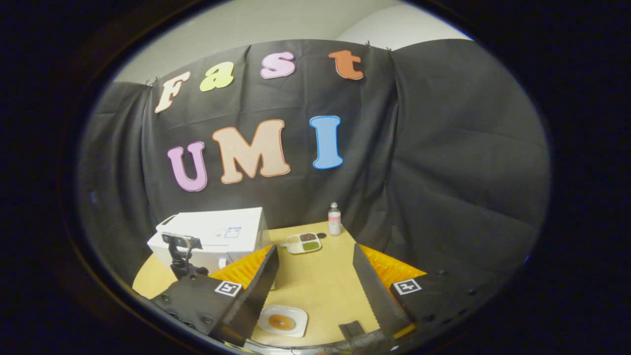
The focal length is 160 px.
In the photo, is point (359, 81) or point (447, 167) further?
point (359, 81)

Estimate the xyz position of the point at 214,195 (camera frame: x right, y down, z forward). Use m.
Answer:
(-0.534, 0.087, 0.703)

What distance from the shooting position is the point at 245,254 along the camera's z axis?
0.321 meters

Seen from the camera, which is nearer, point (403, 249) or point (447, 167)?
point (447, 167)

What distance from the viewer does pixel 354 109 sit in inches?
29.46

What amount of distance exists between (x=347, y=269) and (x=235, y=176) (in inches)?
27.00

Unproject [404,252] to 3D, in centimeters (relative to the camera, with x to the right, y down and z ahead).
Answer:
(57.3, 52.1, 79.9)

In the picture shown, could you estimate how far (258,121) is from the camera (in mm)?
662

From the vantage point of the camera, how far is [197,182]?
26.37 inches

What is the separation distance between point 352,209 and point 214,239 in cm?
73.3

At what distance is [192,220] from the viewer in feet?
1.505

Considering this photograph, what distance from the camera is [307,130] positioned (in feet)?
2.375

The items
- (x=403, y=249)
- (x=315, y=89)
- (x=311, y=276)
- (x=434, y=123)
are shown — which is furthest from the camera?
(x=403, y=249)

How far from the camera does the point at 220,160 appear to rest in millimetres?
670

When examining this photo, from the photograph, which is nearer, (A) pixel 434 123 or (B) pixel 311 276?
(B) pixel 311 276

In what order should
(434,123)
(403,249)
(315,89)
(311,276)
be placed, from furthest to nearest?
1. (403,249)
2. (315,89)
3. (434,123)
4. (311,276)

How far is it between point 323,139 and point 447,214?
0.722 m

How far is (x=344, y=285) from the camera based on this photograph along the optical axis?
417 mm

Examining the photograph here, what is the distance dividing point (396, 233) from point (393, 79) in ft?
3.709

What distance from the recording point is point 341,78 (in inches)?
27.06

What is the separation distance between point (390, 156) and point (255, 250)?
84.8 cm

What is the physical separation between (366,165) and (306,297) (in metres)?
0.763

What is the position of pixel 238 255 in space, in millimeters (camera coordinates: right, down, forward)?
(-193, 208, 316)
